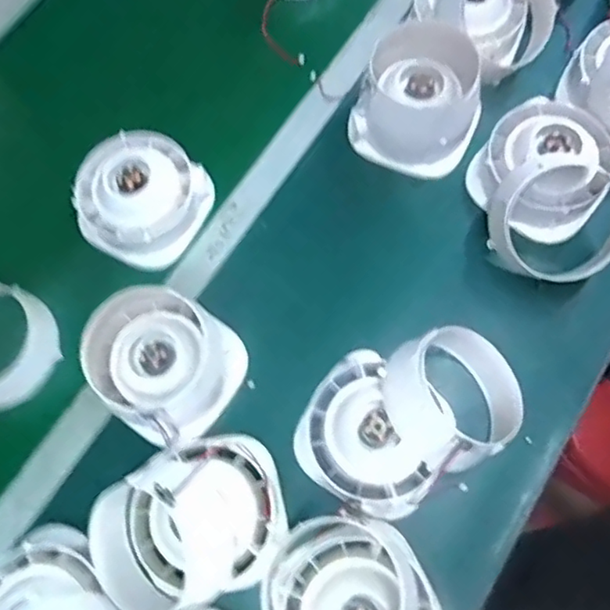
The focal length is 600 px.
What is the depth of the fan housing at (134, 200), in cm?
66.8
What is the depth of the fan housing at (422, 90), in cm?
66.7
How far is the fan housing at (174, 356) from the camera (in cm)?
59.1
